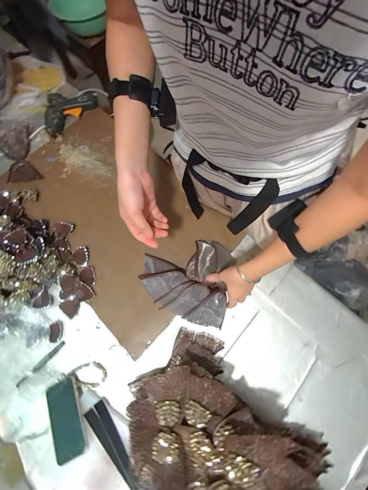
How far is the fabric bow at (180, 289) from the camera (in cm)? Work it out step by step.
Endpoints: (144, 262), (235, 262)
Actual span ≈ 23.5 cm
Span in pixels = 235 - 144 = 91 px
Focal length ≈ 230 px
Distance = focal length * actual span / span in pixels = 230 * 23.5 / 91 = 59.4 cm
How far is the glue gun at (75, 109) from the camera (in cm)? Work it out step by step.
Endpoints: (45, 131), (96, 92)
Actual span ≈ 21.3 cm
Span in pixels = sqrt((96 - 45)^2 + (131 - 92)^2) = 64 px
Distance = focal length * actual span / span in pixels = 230 * 21.3 / 64 = 76.5 cm
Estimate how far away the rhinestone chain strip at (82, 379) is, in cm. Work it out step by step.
Endpoints: (66, 374), (107, 374)
Actual span ≈ 9.9 cm
Span in pixels = 107 - 66 = 41 px
Distance = focal length * actual span / span in pixels = 230 * 9.9 / 41 = 55.5 cm
